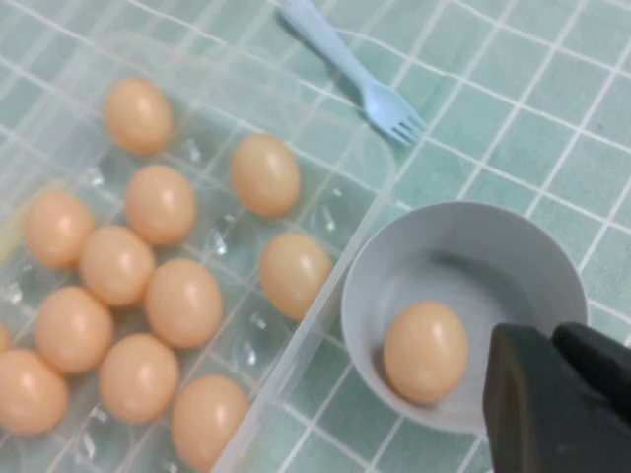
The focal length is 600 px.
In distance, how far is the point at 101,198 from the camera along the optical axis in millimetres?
428

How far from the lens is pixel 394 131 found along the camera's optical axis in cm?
40.2

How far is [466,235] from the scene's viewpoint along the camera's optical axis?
334mm

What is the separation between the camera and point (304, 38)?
448mm

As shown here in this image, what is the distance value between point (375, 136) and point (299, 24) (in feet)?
0.464

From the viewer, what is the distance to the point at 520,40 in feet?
1.338

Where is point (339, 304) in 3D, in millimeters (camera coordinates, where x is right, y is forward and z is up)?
(13, 346, -36)

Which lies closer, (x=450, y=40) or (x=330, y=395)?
(x=330, y=395)

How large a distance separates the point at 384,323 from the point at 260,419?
0.090 meters

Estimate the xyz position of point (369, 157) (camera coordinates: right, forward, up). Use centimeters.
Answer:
(3.2, 37.3, 5.3)

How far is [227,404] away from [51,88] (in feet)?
1.035

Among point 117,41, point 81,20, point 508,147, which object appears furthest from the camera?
point 81,20

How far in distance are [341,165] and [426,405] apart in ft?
0.534

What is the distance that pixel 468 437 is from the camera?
1.056ft

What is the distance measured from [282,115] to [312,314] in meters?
0.160

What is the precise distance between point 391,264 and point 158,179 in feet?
0.519

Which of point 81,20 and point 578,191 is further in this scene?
point 81,20

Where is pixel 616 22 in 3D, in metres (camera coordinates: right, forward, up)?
(0.197, 0.397, 0.145)

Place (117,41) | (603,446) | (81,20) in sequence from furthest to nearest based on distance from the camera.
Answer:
(81,20), (117,41), (603,446)

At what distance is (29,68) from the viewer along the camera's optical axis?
502 millimetres

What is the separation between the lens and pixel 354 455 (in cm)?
33.1

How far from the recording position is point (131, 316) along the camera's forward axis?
0.381 metres
